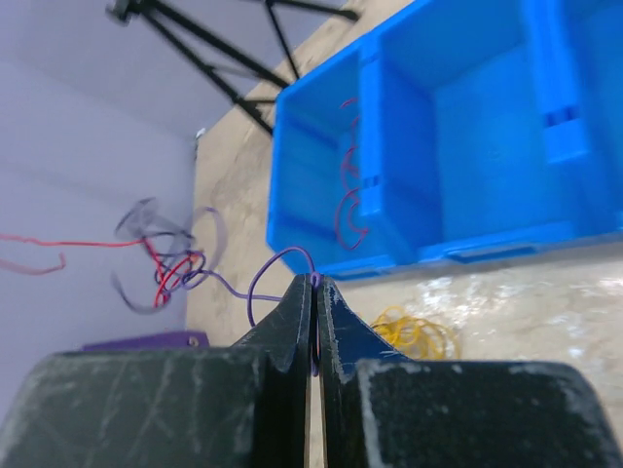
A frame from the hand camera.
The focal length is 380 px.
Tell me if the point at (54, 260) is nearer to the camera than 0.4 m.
No
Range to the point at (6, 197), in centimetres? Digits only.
67
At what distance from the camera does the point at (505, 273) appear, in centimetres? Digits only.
35
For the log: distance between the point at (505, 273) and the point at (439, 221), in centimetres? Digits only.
8
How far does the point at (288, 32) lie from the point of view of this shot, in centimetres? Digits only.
71
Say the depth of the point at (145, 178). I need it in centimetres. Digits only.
88
